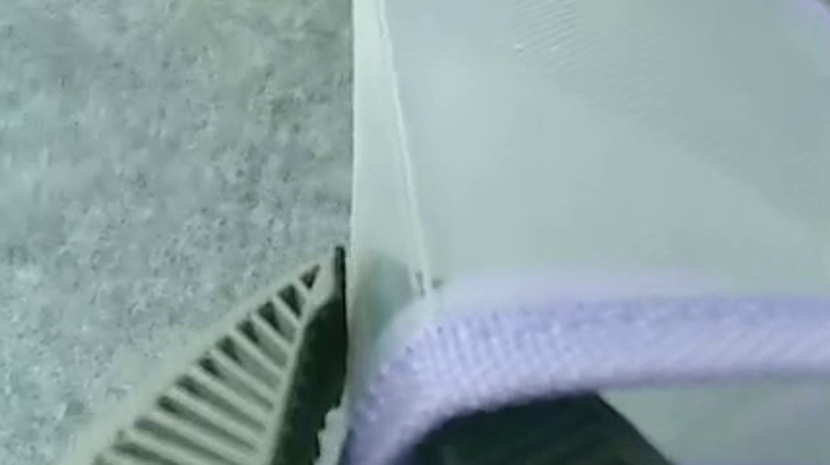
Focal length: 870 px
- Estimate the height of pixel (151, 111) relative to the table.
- It's 0.0 cm up.
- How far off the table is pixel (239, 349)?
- It's 15.7 cm up.
